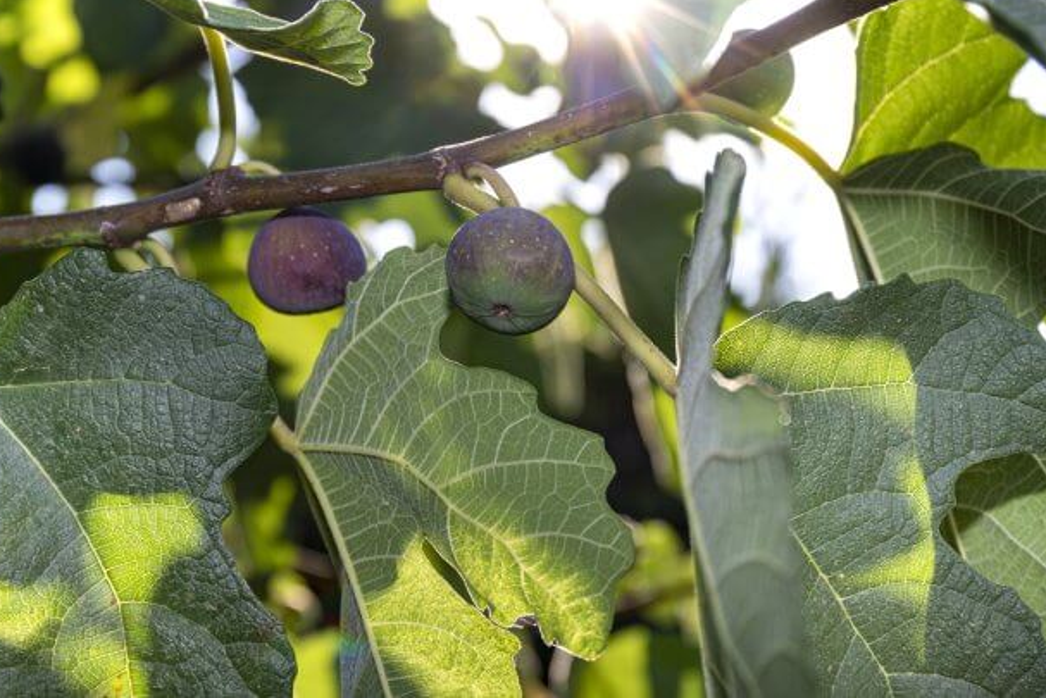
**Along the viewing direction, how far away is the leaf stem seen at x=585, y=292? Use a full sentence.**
Measured from the camera, the leaf stem seen at x=585, y=292 is 649 mm away.

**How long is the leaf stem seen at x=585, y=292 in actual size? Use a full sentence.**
Measured end to end, the leaf stem seen at x=585, y=292 is approximately 94 mm.

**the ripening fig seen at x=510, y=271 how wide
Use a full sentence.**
The ripening fig seen at x=510, y=271 has a width of 41 mm.

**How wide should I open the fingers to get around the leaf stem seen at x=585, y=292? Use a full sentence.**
A grasp on the leaf stem seen at x=585, y=292 requires a jaw opening of about 7 mm.

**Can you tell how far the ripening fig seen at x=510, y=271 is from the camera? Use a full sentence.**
From where the picture was taken, the ripening fig seen at x=510, y=271 is about 636 mm away.

